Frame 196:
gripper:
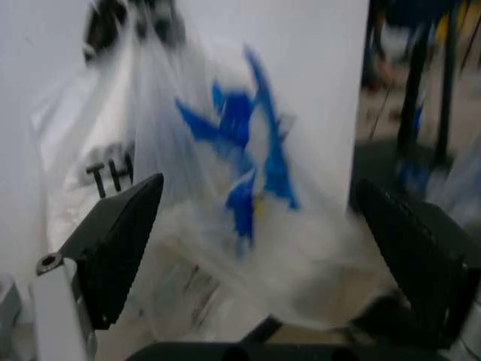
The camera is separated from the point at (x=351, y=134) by 0.64 m.
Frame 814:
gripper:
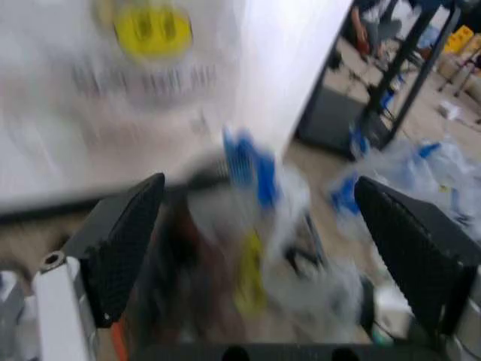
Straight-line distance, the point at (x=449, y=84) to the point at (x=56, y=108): 4.67 m.
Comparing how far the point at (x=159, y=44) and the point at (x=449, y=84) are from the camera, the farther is the point at (x=449, y=84).
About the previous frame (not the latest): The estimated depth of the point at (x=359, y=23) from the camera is 0.56 m.
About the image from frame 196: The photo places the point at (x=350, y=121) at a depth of 0.63 m.
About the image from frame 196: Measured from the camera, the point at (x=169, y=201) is 0.31 m away.
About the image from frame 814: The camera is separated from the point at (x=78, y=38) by 0.30 m.
